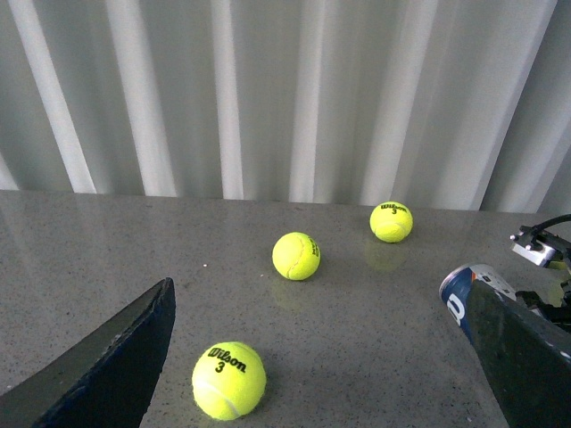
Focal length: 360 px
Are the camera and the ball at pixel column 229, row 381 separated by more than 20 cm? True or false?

true

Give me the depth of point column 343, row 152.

around 65.6 cm

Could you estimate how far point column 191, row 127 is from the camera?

around 64.5 cm

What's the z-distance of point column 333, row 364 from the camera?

around 39.5 cm

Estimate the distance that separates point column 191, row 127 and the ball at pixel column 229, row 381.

around 47.2 cm

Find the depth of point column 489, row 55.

around 56.8 cm

